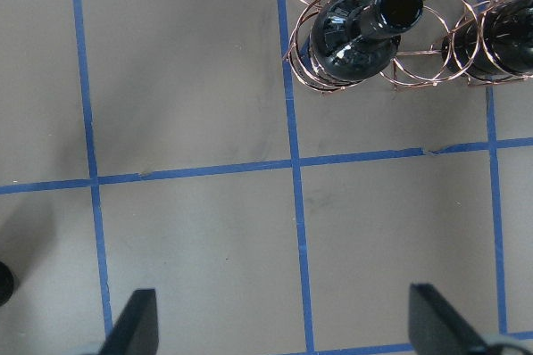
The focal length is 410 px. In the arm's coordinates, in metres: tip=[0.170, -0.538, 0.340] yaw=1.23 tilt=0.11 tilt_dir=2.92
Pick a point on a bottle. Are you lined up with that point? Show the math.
Bottle: at (351, 45)
Spot straight below the gripper: (264, 196)
Gap right in the picture ≈ 0.065 m
Gap up in the picture ≈ 0.134 m
Picture right, in the arm's axes = (cos(yaw), sin(yaw)) = (cos(1.23), sin(1.23)) = (0.334, 0.942)
Picture up, in the arm's axes = (-sin(yaw), cos(yaw)) = (-0.942, 0.334)
Move = gap right * picture right + gap up * picture up = 0.065 * (0.334, 0.942) + 0.134 * (-0.942, 0.334) = (-0.105, 0.106) m
Target = tip + move = (0.170, -0.538) + (-0.105, 0.106) = (0.065, -0.432) m
Length of the move = sqrt((-0.105)^2 + 0.106^2) = 0.149 m
Lined up (within 0.02 m)? 0.149 >= 0.02, so no
